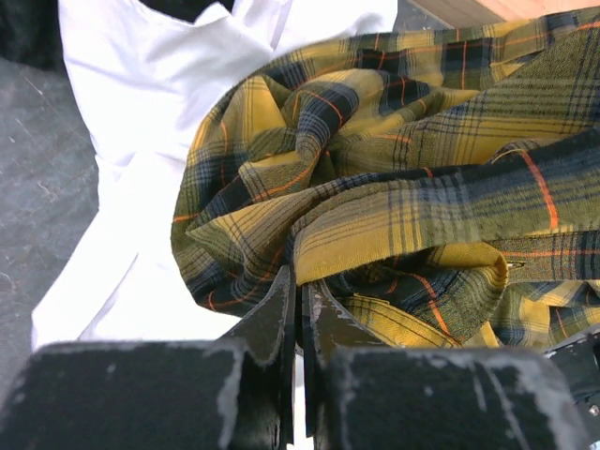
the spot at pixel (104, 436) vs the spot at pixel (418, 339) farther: The spot at pixel (418, 339)
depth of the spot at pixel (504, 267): 0.163 metres
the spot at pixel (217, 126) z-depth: 0.264 metres
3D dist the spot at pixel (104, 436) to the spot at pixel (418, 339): 0.138 metres
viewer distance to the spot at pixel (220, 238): 0.167 metres
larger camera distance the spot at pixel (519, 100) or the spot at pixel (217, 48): The spot at pixel (217, 48)
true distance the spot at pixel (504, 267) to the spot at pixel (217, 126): 0.205 metres
